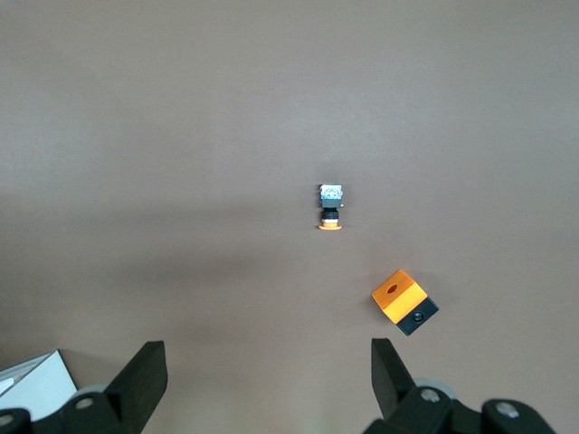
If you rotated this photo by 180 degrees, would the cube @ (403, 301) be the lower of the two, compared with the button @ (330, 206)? no
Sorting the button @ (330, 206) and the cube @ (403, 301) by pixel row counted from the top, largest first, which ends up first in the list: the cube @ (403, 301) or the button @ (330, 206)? the cube
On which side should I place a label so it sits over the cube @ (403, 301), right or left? right
